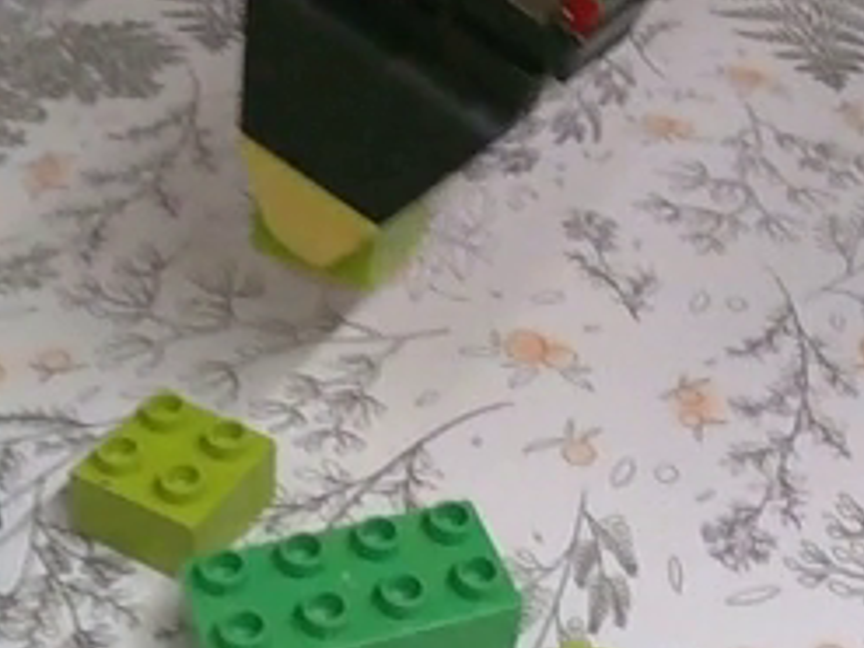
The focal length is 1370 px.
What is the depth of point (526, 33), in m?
0.259
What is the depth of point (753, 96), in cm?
50.7
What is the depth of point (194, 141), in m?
0.425
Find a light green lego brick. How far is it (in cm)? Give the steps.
Location: (176, 481)
Edge pixels: (97, 448), (252, 521)
Apparent size = √((252 - 97)² + (521 - 448)²) = 171 px
Physical size ≈ 3.6 cm
Depth = focal length · physical size / apparent size = 1370 · 3.6 / 171 = 28.8 cm
